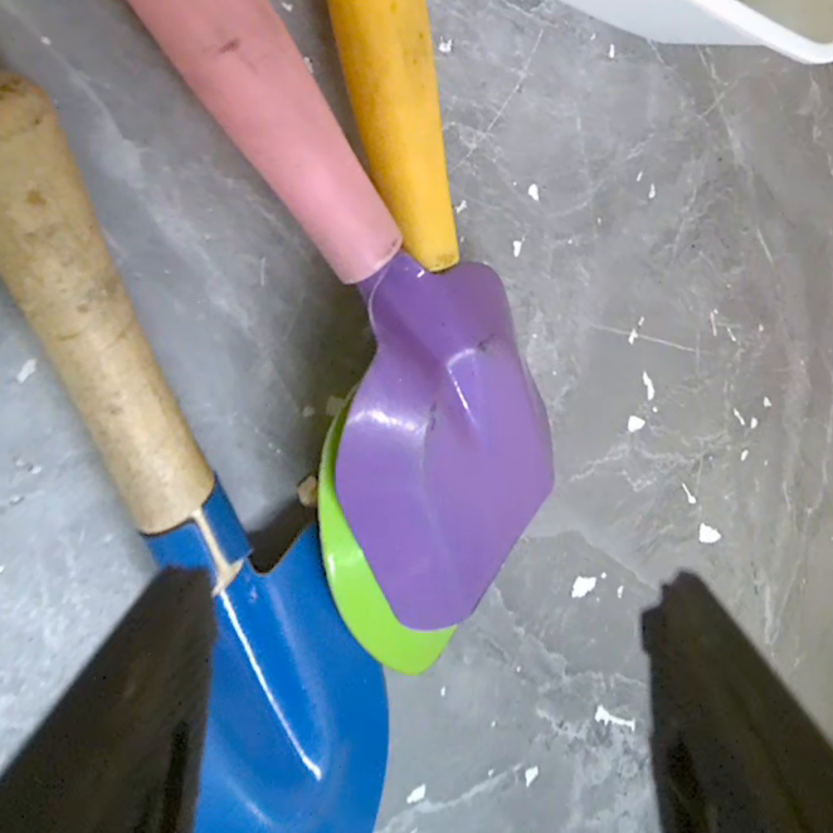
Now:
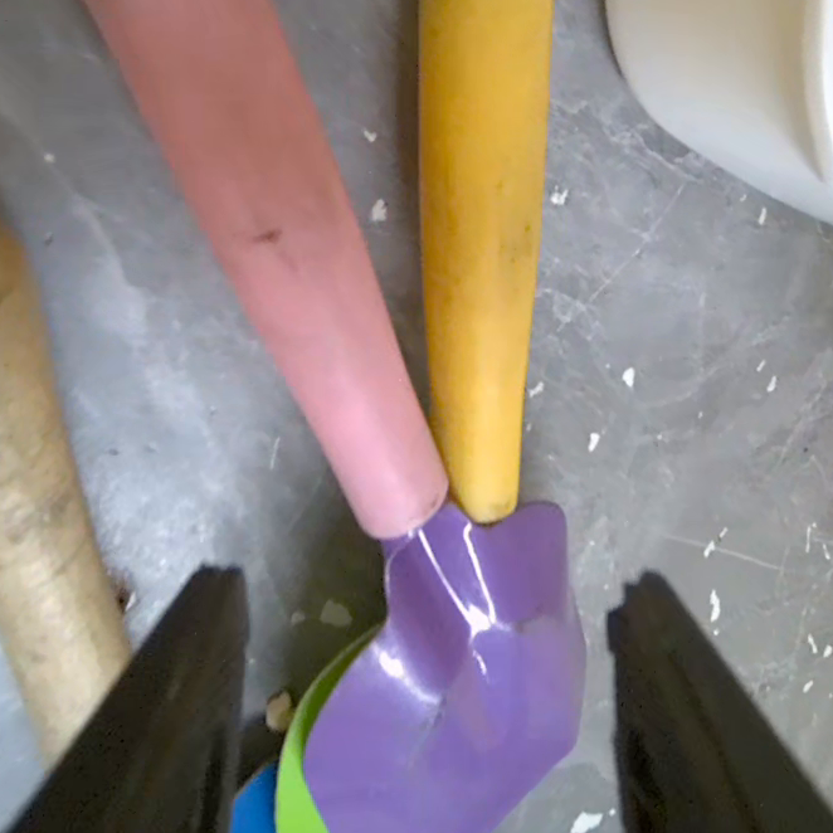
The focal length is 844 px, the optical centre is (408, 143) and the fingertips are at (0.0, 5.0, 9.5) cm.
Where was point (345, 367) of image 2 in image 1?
[304, 143]
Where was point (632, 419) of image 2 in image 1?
[544, 227]
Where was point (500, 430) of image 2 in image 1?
[434, 199]
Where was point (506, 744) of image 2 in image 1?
[491, 457]
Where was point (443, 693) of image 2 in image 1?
[432, 415]
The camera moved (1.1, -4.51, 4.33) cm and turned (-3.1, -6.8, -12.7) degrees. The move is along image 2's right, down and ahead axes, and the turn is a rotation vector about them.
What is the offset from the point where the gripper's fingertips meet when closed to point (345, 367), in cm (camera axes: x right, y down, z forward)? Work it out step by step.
In image 1: (304, 143)
Lens distortion: small
Corrected for the turn = (304, 143) rotated by (3.1, 6.8, 12.7) degrees = (411, 86)
Disparity in y = 86 - 367 = -281 px
Pixels from centre = 86 - 143 = -57 px
Depth = (focal length × move down - pixels from centre × move ahead) / disparity = (844 × (-4.51) - (-57) × 4.33) / (-281) = (-3806.44 - (-246.81)) / (-281) = -3559.63 / (-281) = 12.7 cm
Right of the camera ≈ -0.9 cm
Down from the camera ≈ 3.2 cm
From the fingertips = (right, down, depth) - fingertips = (-0.9, 3.2, 12.7) - (0.0, 5.0, 9.5) = (-0.9, -1.8, 3.2) cm
Between the fingers? no
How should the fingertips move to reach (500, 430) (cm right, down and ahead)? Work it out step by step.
In image 1: (434, 199)
Lens distortion: small
Corrected for the turn = (434, 199) rotated by (3.1, 6.8, 12.7) degrees = (526, 169)
Disparity in y = 169 - 430 = -261 px
Pixels from centre = 169 - 143 = 26 px
Depth = (focal length × move down - pixels from centre × move ahead) / disparity = (844 × (-4.51) - 26 × 4.33) / (-261) = (-3806.44 - 112.58) / (-261) = -3919.02 / (-261) = 15.0 cm
Right of the camera ≈ 1.6 cm
Down from the camera ≈ 4.8 cm
From the fingertips = (right, down, depth) - fingertips = (1.6, 4.8, 15.0) - (0.0, 5.0, 9.5) = (1.6, -0.2, 5.5) cm
Between the fingers? no
